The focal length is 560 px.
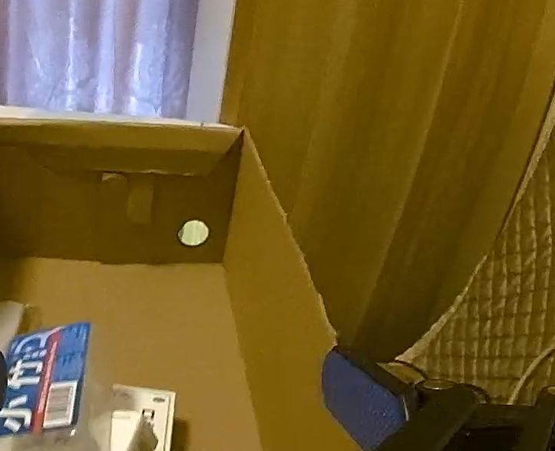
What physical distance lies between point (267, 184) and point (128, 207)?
0.442 feet

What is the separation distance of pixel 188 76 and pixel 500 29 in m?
1.005

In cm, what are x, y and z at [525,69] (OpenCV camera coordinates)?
(37.7, -22.3, 77.4)

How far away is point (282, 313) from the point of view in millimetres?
325

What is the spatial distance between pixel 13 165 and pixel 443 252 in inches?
28.51

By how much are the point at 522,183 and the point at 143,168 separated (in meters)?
0.673

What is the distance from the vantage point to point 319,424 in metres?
0.256

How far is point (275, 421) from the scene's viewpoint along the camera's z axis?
1.072 ft

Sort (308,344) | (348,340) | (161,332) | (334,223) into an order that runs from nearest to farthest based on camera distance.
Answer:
1. (308,344)
2. (161,332)
3. (334,223)
4. (348,340)

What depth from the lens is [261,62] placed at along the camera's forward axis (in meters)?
0.716

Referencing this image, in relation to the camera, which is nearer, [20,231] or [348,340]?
[20,231]

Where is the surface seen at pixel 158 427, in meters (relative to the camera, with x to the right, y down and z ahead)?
(-0.064, 0.115, 0.307)

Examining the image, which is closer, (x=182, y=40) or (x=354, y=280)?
(x=354, y=280)

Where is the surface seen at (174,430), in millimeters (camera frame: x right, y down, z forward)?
(-62, 131, 345)

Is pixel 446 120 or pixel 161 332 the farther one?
pixel 446 120

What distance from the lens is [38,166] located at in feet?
1.332

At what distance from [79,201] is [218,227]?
0.384ft

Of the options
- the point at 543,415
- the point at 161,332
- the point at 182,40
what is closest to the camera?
the point at 543,415

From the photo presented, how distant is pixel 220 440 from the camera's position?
1.139 ft

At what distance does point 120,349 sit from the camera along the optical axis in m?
0.392

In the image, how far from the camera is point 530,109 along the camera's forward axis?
2.657 ft

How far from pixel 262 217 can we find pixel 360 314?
0.646 meters

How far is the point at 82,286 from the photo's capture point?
438 mm
